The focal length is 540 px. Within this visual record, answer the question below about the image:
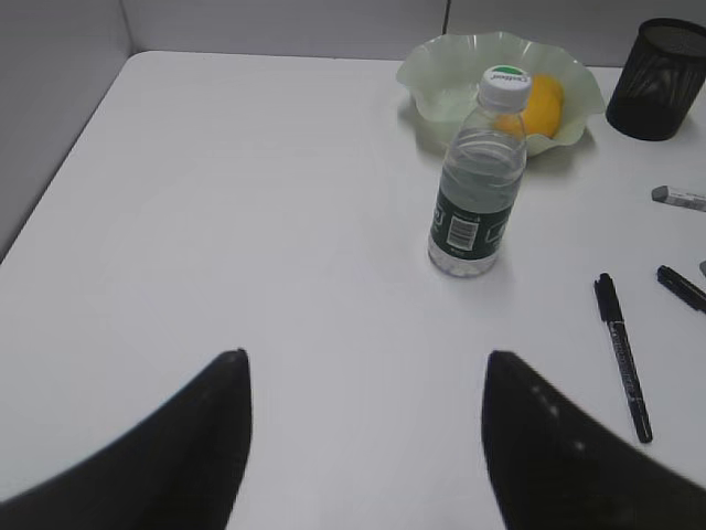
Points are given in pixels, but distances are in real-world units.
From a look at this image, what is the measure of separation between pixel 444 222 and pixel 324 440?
0.18 meters

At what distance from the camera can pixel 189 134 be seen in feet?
1.90

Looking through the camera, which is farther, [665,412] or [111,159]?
[111,159]

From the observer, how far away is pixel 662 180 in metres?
0.55

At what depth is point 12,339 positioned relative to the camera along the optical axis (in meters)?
0.40

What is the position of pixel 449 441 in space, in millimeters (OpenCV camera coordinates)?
(64, 129, 361)

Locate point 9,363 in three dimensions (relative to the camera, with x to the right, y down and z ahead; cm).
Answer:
(-24.5, 8.4, 39.1)

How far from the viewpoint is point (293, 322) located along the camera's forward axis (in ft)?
1.38

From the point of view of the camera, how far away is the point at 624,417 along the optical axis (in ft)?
1.24

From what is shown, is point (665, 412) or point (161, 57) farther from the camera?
point (161, 57)

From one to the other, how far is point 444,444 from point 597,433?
0.965ft

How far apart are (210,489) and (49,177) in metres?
0.51

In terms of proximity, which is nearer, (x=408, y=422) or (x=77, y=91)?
(x=408, y=422)

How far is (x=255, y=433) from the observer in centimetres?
36.1

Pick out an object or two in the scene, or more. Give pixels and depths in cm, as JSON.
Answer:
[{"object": "bottle", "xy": [475, 189], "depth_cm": 38.9}]

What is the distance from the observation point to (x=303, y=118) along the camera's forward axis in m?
0.60

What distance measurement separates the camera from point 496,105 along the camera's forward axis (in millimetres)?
354

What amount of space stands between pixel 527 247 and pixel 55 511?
0.46 metres
